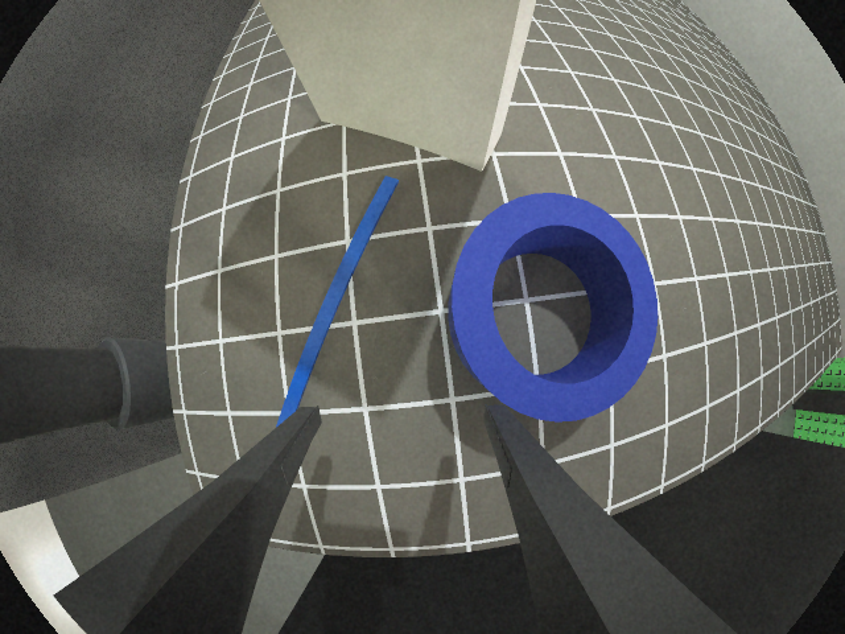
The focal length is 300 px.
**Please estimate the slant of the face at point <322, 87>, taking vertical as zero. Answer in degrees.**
0 deg.

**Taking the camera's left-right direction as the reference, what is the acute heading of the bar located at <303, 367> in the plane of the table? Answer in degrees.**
67 deg.

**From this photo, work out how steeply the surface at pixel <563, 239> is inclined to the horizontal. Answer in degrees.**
90 deg.

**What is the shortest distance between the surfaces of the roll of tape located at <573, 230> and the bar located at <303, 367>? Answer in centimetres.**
6cm.

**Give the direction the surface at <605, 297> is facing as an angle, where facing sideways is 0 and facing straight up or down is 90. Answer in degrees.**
0 deg.

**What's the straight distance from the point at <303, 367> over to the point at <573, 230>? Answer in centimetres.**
17cm.

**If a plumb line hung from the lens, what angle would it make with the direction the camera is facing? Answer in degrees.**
6 deg.

